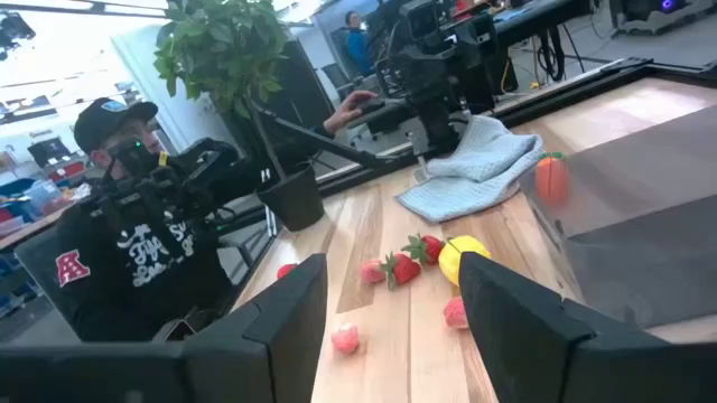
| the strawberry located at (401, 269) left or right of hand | right |
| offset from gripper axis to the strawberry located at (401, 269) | right by 3.4 centimeters, down by 15.1 centimeters |
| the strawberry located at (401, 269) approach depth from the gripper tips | 25.3 centimeters |
